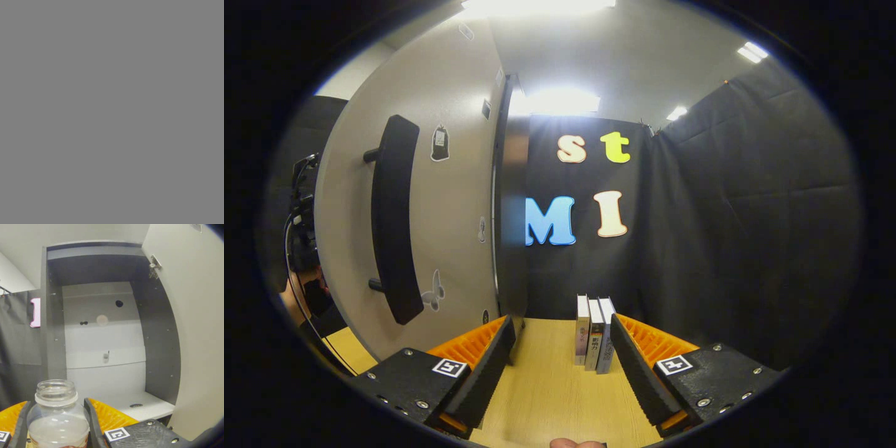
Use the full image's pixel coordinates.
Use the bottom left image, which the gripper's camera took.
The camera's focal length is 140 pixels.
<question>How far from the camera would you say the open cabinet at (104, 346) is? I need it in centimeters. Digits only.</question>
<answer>60.4</answer>
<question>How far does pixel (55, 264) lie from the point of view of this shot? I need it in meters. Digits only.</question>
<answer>0.386</answer>
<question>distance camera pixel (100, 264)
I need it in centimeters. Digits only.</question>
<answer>46.1</answer>
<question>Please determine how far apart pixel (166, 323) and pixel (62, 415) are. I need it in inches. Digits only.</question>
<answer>17.4</answer>
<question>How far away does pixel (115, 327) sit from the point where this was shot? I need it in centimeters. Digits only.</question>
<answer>63.5</answer>
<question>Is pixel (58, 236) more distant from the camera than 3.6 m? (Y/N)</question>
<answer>N</answer>
